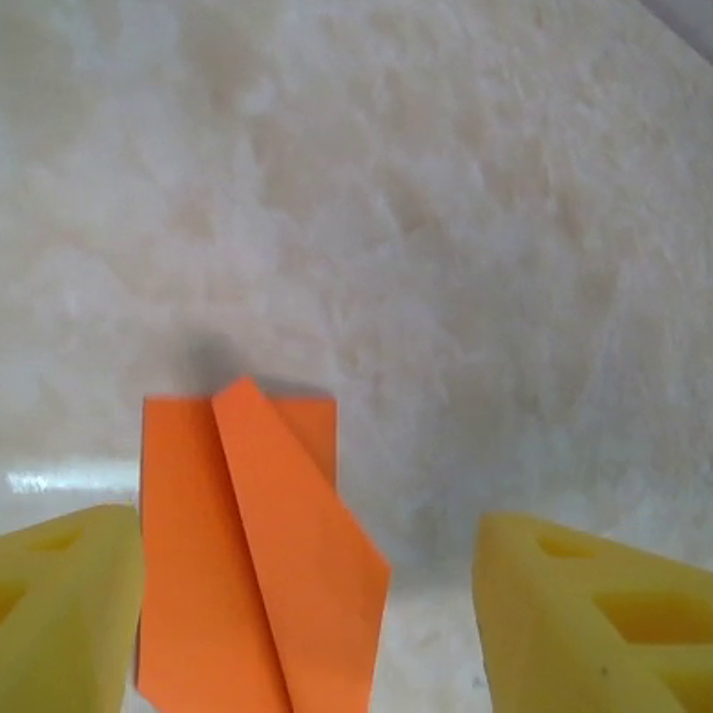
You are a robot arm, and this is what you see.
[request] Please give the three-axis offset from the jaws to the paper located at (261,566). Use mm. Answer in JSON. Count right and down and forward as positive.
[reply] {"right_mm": -18, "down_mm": 150, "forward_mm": 132}
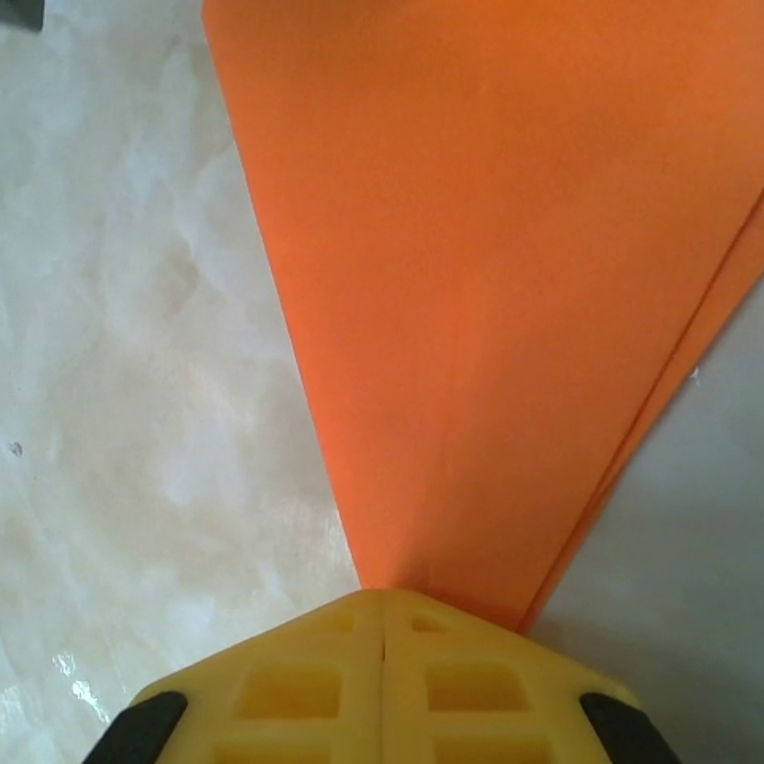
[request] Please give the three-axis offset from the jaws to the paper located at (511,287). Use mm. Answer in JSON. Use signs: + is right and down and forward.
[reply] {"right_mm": 16, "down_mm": -49, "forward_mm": 10}
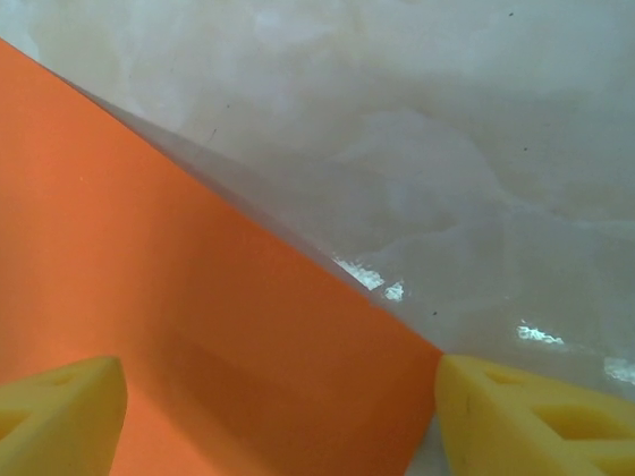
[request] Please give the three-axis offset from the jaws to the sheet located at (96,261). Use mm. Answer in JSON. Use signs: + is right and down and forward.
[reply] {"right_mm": -48, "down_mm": -9, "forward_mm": 31}
